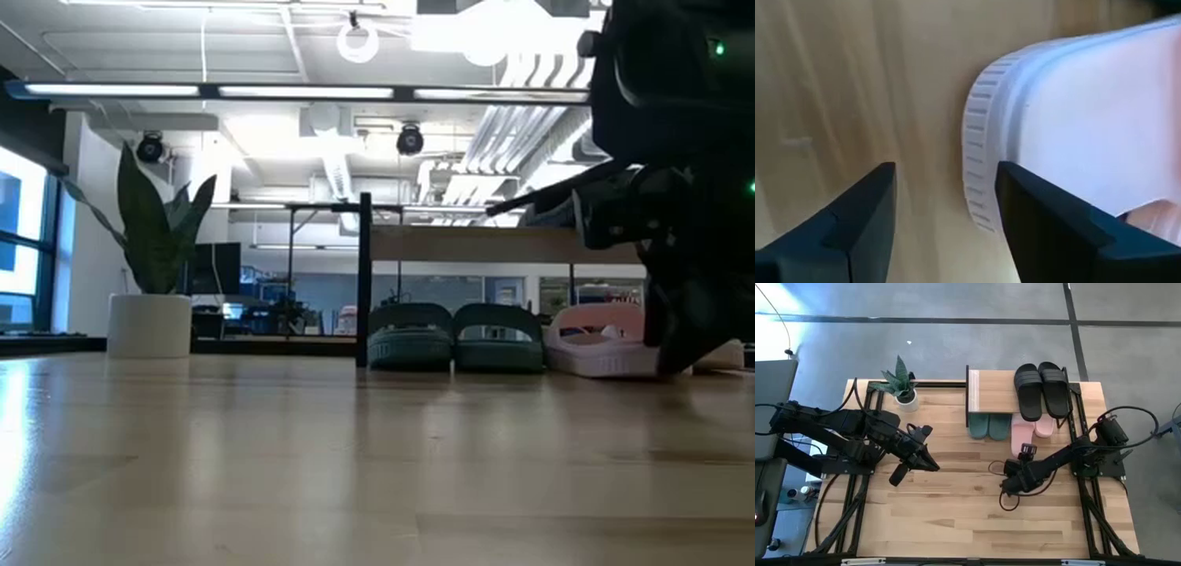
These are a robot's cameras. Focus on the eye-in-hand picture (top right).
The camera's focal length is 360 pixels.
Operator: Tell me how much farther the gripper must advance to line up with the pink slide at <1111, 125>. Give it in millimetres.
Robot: 31 millimetres
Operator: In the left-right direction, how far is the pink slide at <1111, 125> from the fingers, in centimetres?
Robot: 6.4 centimetres to the right
